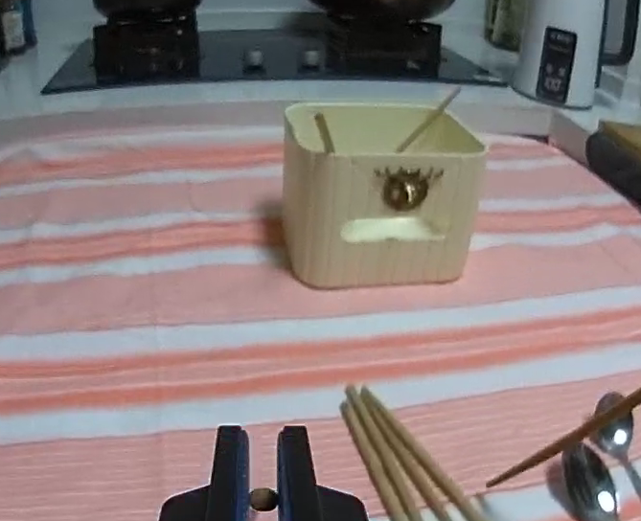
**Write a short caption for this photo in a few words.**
Gripper above utensils on striped cloth

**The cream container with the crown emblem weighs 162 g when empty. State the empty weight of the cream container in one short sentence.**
The cream container weighs 162 g when empty.

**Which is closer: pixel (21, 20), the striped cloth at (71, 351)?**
striped cloth at (71, 351)

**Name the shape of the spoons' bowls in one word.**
Oval

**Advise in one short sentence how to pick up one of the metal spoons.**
Grip the spoon by its handle and lift it gently so it doesn't knock the other utensils.

